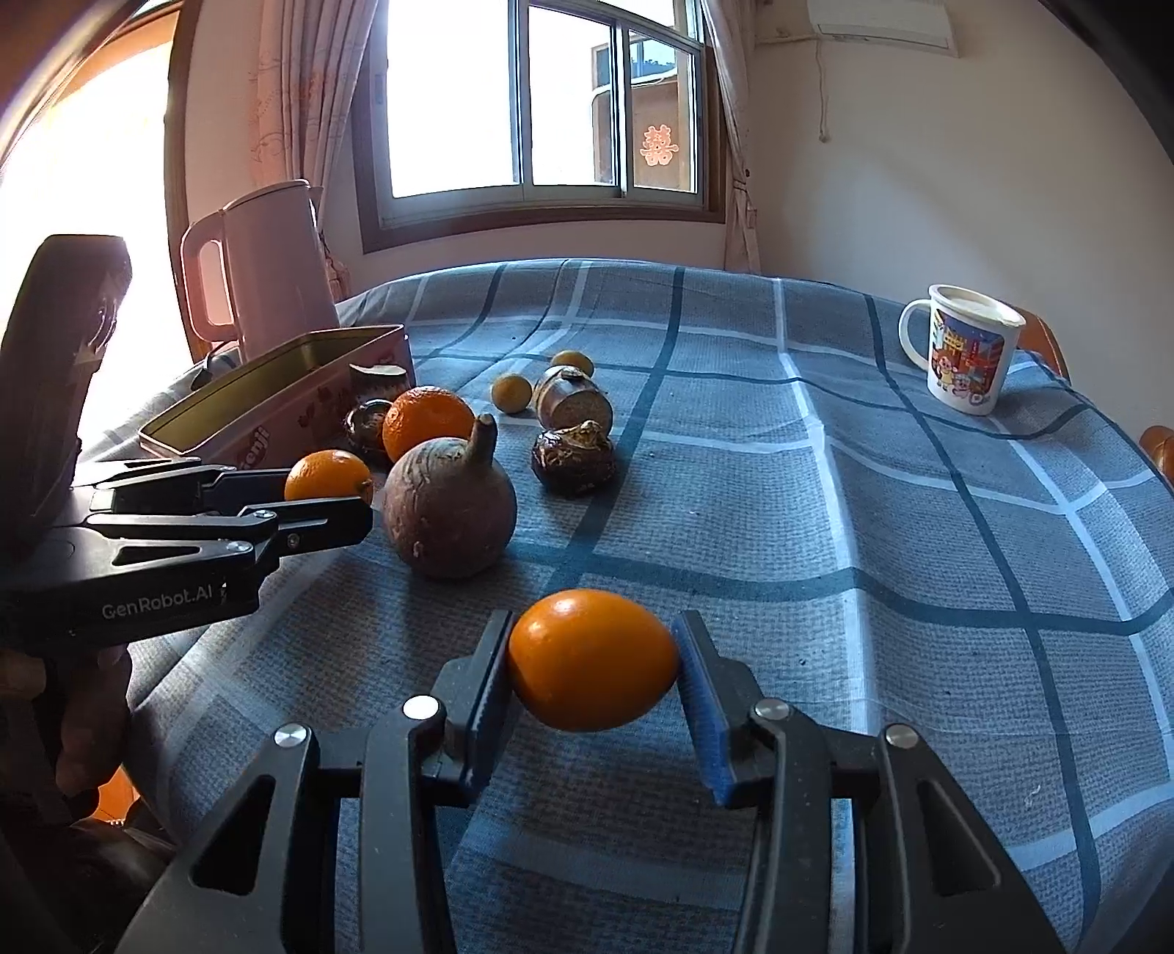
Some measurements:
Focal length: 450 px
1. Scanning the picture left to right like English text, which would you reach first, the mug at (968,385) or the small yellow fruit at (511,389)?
the small yellow fruit
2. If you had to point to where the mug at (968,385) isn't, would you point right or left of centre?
left
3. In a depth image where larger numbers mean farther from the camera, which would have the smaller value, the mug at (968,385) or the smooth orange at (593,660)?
the smooth orange
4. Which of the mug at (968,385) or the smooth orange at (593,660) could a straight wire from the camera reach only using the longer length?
the mug
